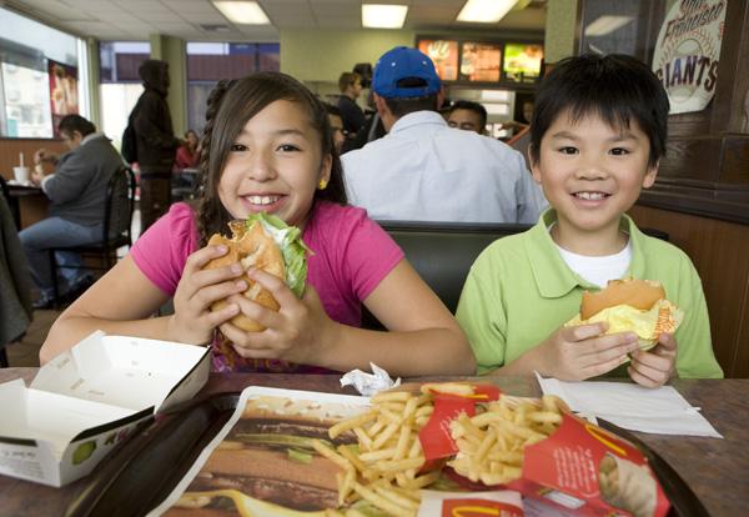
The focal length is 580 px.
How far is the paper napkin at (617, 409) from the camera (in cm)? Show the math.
Endpoints: (537, 374), (721, 436)
True size ~ 28.2 cm
Size in the image = sqrt((721 - 537)**2 + (436 - 374)**2) = 194 px
Distance from the camera = focal length * true size / size in the image = 580 * 28.2 / 194 = 84.3 cm
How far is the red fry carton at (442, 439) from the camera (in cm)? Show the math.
Endpoints: (431, 384), (431, 468)
True size ~ 9.3 cm
Size in the image = 468 - 384 = 84 px
Distance from the camera = focal length * true size / size in the image = 580 * 9.3 / 84 = 64.2 cm
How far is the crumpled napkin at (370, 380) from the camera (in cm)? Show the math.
Endpoints: (340, 379), (400, 382)
True size ~ 8.7 cm
Size in the image = sqrt((400 - 340)**2 + (382 - 379)**2) = 60 px
Distance from the camera = focal length * true size / size in the image = 580 * 8.7 / 60 = 84.1 cm
